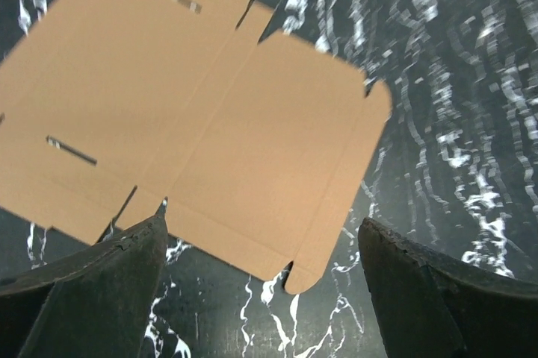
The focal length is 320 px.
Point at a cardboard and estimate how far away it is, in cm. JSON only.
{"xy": [141, 97], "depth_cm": 31.6}
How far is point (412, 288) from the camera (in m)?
0.093
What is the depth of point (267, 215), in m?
0.311
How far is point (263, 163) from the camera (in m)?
0.322
